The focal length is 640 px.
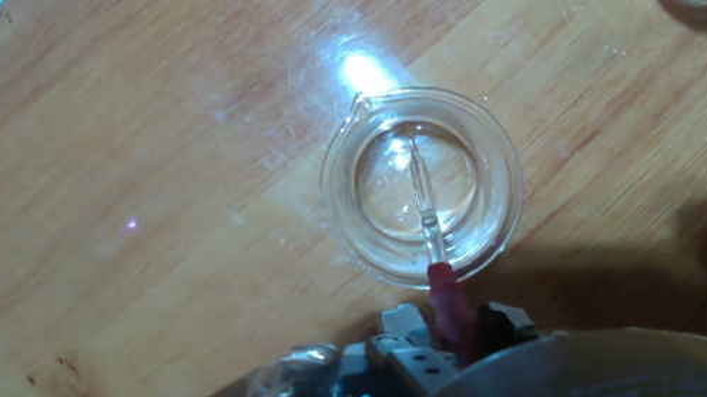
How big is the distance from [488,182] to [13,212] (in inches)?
9.58

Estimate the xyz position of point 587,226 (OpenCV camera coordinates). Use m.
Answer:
(0.112, 0.014, 0.313)

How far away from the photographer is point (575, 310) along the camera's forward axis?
315 millimetres

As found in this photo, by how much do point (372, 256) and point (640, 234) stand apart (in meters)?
0.128

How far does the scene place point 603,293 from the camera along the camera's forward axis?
0.314 meters

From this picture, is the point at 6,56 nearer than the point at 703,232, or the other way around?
the point at 703,232

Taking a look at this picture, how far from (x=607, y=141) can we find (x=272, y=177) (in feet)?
0.535

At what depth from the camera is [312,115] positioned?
1.051 ft

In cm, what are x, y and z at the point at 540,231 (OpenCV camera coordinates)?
(9.0, 1.6, 31.5)

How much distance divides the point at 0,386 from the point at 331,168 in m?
0.208

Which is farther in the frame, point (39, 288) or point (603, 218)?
point (39, 288)

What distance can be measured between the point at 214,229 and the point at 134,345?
73mm

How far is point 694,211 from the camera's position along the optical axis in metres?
0.310

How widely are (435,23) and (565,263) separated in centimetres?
13.2

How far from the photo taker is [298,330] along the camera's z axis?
0.325 meters

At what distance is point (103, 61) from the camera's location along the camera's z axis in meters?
0.327

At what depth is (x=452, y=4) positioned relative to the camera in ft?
1.028

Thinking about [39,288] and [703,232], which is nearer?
[703,232]

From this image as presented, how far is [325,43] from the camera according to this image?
318mm

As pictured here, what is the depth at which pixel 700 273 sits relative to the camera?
31.0cm

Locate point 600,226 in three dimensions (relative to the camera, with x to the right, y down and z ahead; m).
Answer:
(0.118, 0.014, 0.313)
